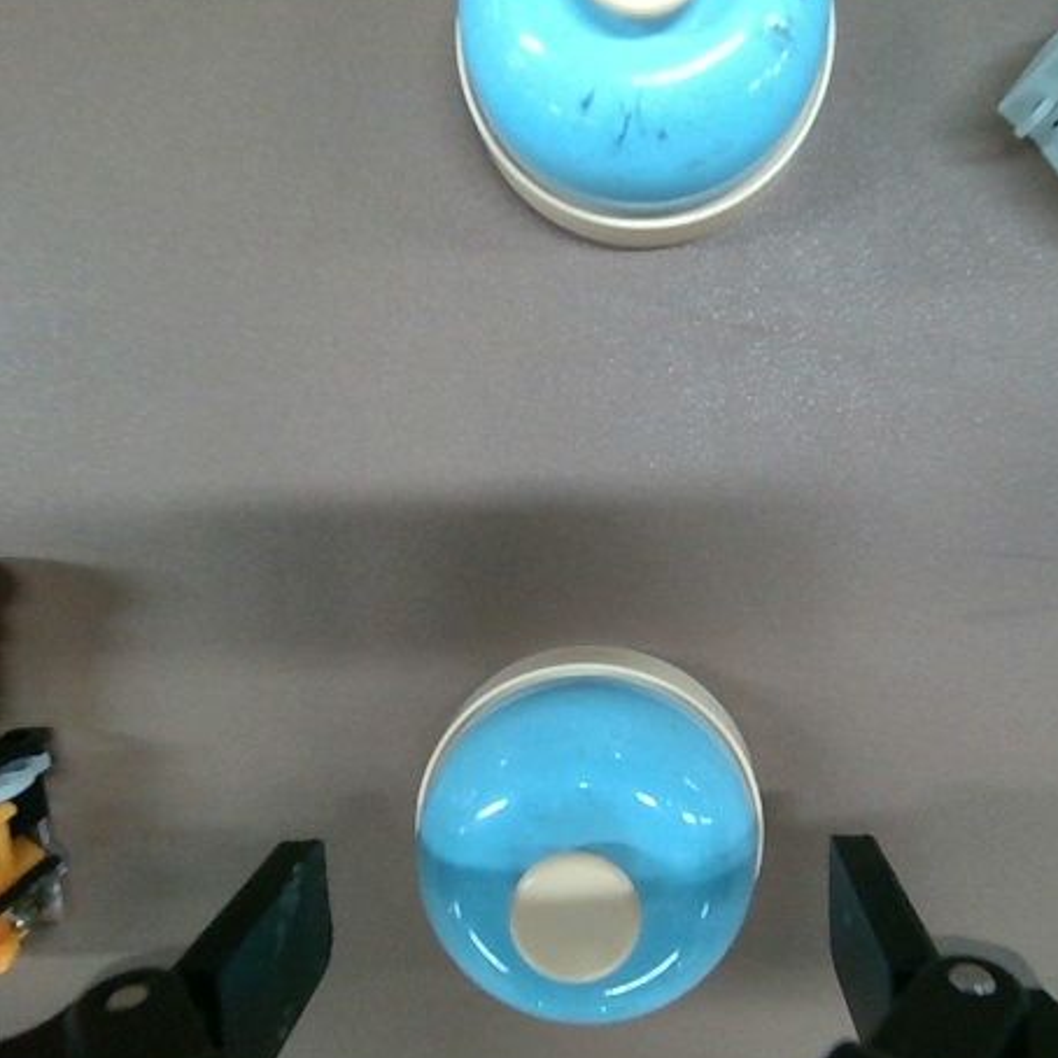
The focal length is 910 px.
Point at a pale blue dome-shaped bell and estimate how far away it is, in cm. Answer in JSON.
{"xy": [588, 828], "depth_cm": 14.0}
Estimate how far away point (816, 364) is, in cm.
16.5
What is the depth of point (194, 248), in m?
0.165
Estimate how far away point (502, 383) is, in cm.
16.7
